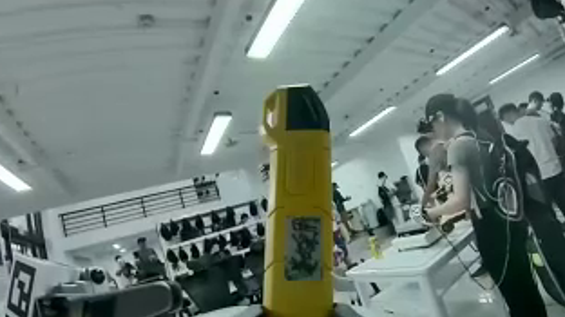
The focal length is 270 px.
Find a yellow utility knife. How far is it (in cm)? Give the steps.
Pixel: (296, 261)
Endpoints: (264, 275), (331, 275)
Apparent span = 331 - 264 = 67 px
Physical span ~ 2.6 cm
Distance = focal length * physical span / apparent span = 270 * 2.6 / 67 = 10.5 cm
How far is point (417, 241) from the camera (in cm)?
153.3
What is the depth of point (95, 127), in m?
2.72
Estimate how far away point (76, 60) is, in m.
1.77
